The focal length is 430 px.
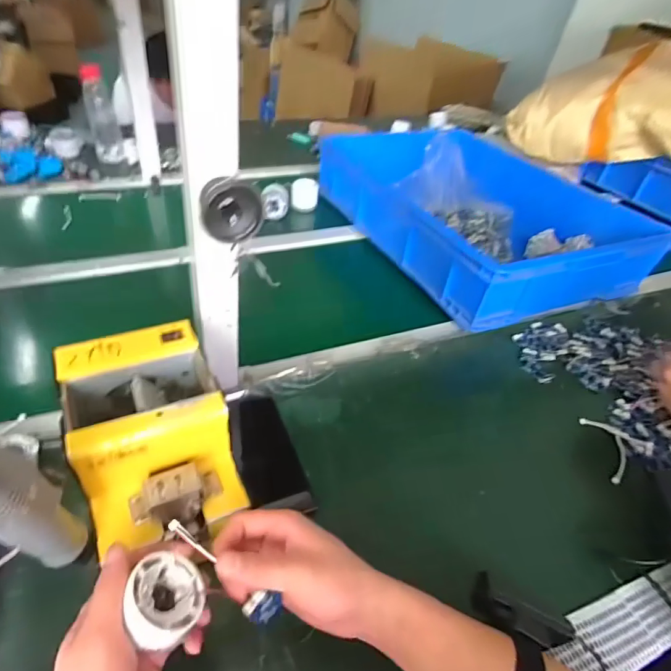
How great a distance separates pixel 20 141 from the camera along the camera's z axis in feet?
3.431

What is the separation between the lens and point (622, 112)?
112.9 cm

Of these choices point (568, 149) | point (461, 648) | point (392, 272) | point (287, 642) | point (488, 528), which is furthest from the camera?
point (568, 149)

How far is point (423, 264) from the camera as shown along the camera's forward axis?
0.766 metres

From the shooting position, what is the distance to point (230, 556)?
0.894 ft

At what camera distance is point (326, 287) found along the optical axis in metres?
1.127

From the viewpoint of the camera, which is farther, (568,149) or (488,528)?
(568,149)

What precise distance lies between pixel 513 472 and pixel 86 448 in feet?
1.615

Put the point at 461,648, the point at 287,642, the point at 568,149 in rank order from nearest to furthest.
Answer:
the point at 461,648
the point at 287,642
the point at 568,149

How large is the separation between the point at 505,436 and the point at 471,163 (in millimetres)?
777

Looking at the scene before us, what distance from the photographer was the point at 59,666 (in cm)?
22.7

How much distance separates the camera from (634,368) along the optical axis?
0.680 metres

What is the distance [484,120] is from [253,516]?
64.15 inches

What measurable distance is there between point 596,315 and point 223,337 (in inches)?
25.74

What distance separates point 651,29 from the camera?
5.424 feet

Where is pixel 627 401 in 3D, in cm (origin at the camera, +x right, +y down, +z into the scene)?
(40.2, 9.5, 63.2)

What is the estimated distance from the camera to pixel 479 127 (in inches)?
60.04

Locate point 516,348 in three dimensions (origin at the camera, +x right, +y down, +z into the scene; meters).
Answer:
(0.274, 0.023, 0.686)

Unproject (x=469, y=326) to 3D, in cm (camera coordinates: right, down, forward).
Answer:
(20.8, -1.2, 70.2)

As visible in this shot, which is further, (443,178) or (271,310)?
(271,310)

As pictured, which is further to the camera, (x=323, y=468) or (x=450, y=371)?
(x=450, y=371)

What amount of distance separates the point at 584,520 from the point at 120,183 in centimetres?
108.6

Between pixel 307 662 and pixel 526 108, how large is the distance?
1.240 meters
